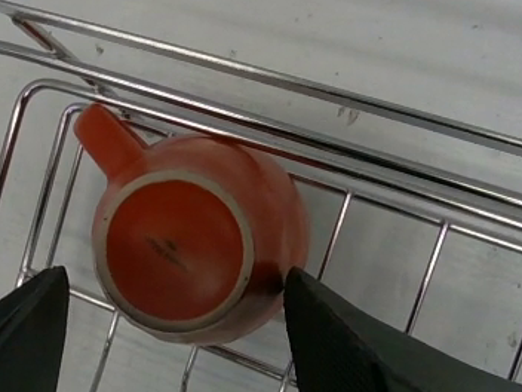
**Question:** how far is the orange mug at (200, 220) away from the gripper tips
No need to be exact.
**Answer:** 2 centimeters.

